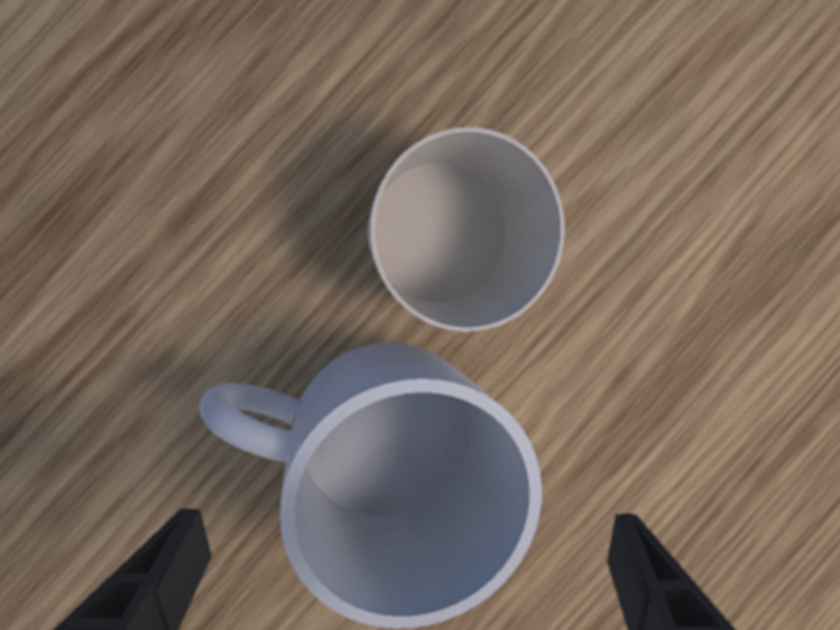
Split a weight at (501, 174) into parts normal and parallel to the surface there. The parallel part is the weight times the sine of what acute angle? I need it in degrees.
85°

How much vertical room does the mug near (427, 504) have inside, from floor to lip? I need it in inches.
2.8 in

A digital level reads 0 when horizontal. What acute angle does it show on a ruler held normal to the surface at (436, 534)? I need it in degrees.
1°

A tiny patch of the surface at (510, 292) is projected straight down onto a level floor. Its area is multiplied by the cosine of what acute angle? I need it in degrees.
86°

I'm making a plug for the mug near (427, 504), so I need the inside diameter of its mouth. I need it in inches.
3.0 in

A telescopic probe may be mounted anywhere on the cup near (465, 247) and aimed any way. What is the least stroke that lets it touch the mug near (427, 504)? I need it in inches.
0.6 in

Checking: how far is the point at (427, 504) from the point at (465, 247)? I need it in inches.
4.6 in

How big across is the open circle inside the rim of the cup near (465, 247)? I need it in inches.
2.5 in

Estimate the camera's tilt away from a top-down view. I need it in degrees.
13°

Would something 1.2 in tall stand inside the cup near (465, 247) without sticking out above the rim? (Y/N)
Y

